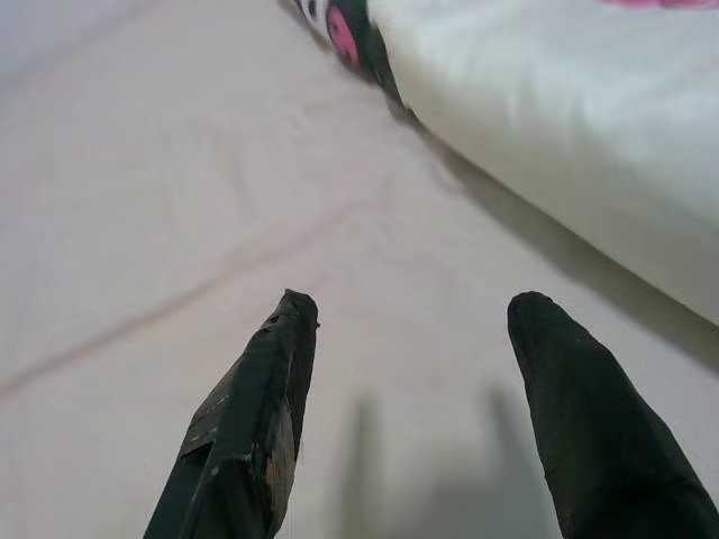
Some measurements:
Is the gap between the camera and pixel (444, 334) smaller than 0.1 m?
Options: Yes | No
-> No
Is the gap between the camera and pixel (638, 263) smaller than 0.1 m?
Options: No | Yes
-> No
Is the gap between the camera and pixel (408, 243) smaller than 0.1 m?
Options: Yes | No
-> No
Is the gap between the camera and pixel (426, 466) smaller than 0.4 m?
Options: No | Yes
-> Yes
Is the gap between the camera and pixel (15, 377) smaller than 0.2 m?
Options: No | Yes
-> No
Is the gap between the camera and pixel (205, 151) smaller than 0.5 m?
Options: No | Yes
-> Yes
